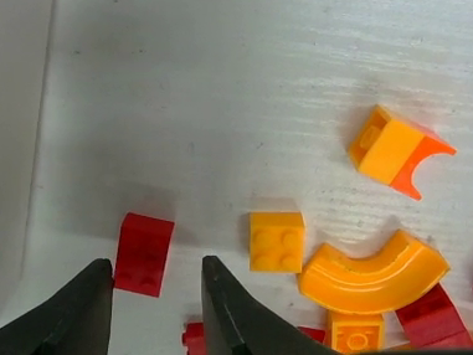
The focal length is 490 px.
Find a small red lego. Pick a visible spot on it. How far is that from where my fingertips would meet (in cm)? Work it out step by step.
Where the fingertips would meet: pixel (156, 268), depth ≈ 14.9 cm
Small red lego: pixel (144, 237), depth ≈ 15.1 cm
Ahead = object depth - fingertip depth = 15.1 - 14.9 = 0.2 cm
Right of the fingertips ≈ -0.4 cm
Down from the fingertips ≈ -0.9 cm
Distance = √(ahead² + right² + down²) = √(0.2² + (-0.4)² + (-0.9)²) = 1.0 cm
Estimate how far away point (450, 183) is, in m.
0.14
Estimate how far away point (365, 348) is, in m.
0.16
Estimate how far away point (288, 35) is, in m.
0.13
